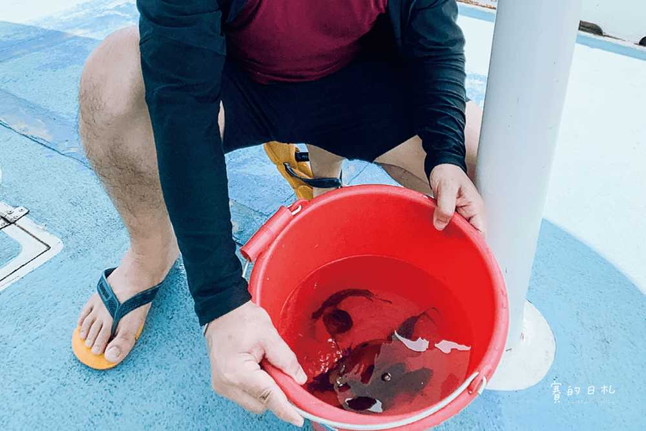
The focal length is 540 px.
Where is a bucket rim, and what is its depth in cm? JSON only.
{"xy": [480, 367], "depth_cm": 61.0}
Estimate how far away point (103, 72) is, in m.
0.799
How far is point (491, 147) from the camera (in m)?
0.744
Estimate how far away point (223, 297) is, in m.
0.665
